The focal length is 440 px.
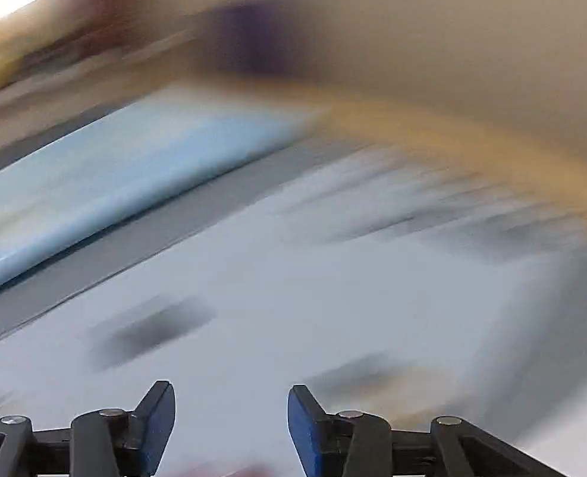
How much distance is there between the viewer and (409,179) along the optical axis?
0.500 metres

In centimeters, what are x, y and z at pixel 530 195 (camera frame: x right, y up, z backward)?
(25.5, 5.1, -43.0)

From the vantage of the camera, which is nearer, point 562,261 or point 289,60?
point 562,261

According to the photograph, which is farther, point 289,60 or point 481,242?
point 289,60

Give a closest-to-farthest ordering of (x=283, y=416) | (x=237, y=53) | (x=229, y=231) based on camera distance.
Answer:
(x=283, y=416) < (x=229, y=231) < (x=237, y=53)

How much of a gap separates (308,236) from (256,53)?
744 millimetres

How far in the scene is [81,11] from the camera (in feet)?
3.378

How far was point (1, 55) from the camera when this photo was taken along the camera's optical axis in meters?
0.912

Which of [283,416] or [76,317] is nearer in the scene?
[283,416]

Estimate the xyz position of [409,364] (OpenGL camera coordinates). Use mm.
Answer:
(77, -79, -275)

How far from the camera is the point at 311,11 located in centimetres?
102.1

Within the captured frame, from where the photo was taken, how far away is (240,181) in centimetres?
54.1

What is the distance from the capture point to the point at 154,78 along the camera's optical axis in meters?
1.152

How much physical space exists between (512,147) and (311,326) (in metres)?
0.334

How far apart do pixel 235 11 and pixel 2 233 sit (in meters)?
0.758

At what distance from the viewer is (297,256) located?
39.1cm

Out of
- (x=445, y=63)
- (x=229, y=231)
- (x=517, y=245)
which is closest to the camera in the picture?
(x=517, y=245)

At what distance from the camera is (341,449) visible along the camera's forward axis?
0.087m

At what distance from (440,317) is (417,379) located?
0.061 meters

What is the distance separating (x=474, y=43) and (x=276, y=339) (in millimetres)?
781

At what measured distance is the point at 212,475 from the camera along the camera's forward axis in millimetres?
214

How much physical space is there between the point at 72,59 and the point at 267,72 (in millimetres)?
547

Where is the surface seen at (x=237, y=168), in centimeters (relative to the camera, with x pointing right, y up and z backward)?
(-7.3, 9.4, -58.4)
